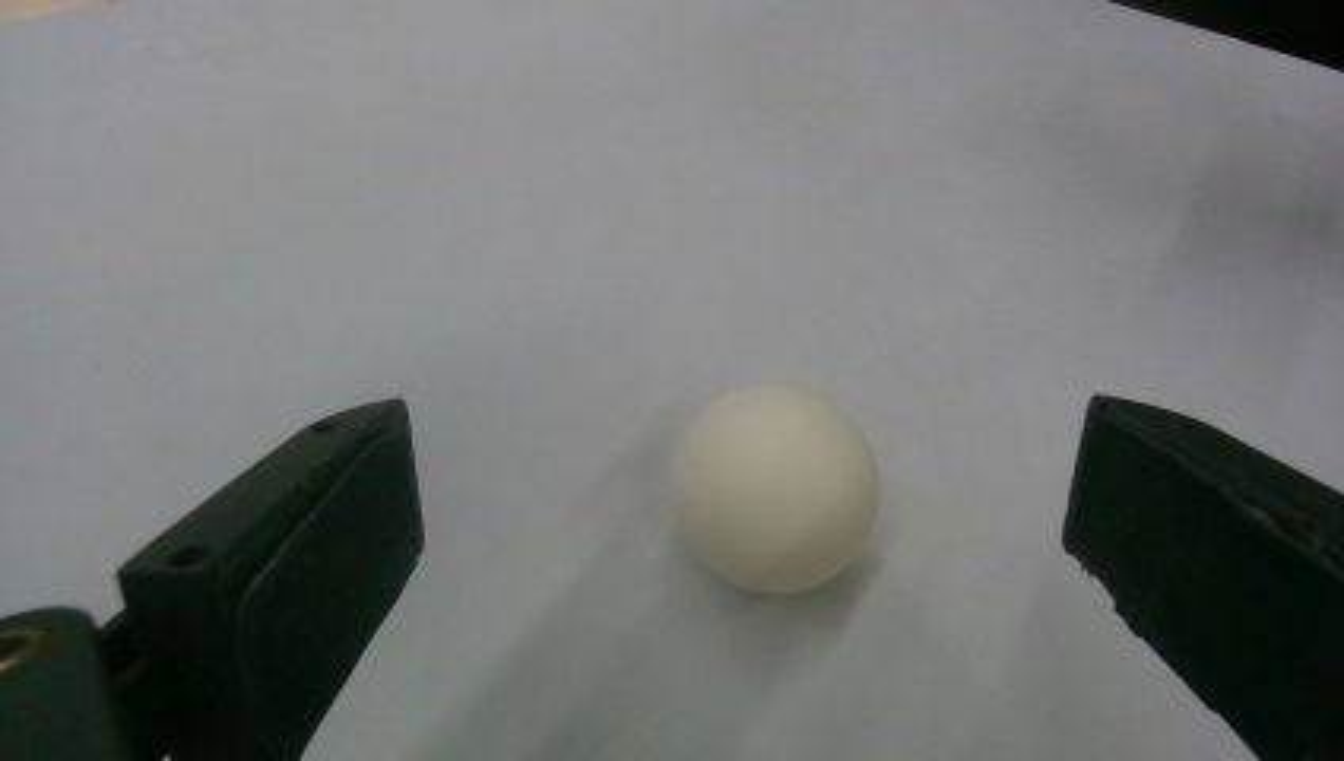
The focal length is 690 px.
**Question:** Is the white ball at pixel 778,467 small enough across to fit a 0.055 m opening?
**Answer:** Yes.

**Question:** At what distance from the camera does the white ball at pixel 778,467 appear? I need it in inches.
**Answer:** 4.7

